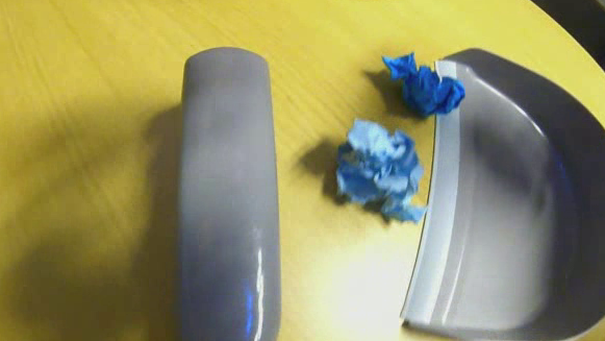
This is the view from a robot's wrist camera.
[INFO] depth margin point (424,52) over point (460,139) (cm): 3.5
[INFO] depth margin point (115,89) over point (184,301) (cm): 7.3
[INFO] closest between point (81,152) and point (274,16): point (81,152)
[INFO] point (269,59) range from camera (cm): 19.5
